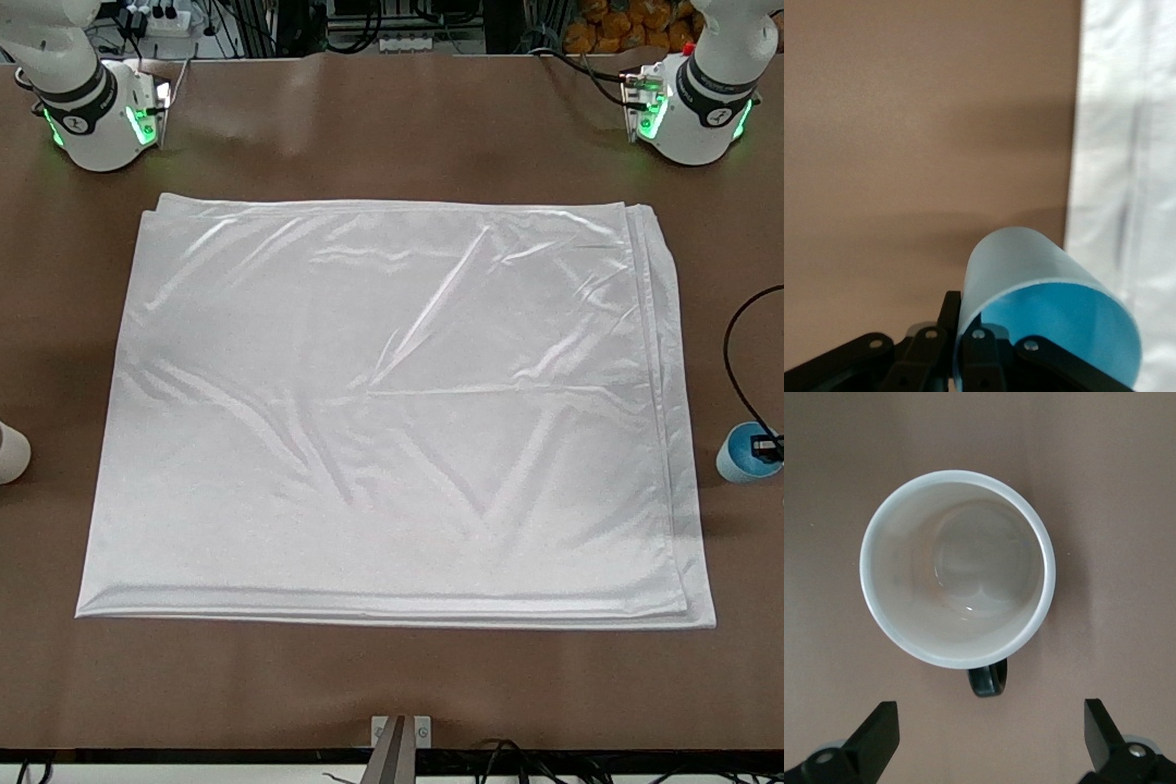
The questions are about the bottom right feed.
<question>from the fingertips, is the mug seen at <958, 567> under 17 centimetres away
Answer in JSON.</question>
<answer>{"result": true}</answer>
